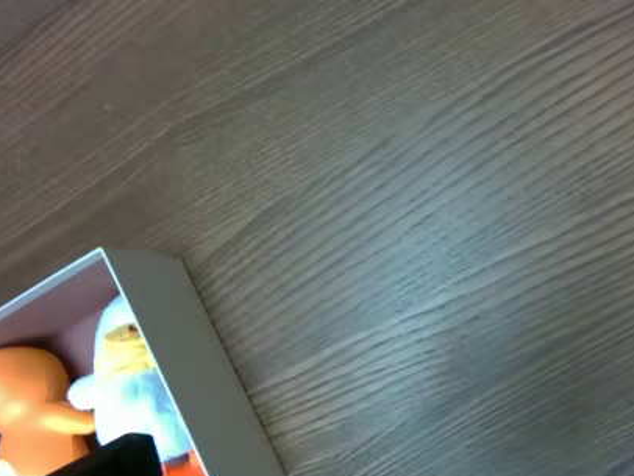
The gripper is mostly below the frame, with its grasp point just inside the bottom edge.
How far forward, along the gripper's axis, is the orange plush animal from the tips of the jaws? Answer in a sentence.

Counting only the direction the gripper points, the orange plush animal is ahead of the jaw tips by 8.6 in.

What lateral offset separates the orange plush animal from the gripper's fingertips? Answer in a sentence.

Relative to the jaws, the side-to-side position of the orange plush animal is 10.8 in to the left.

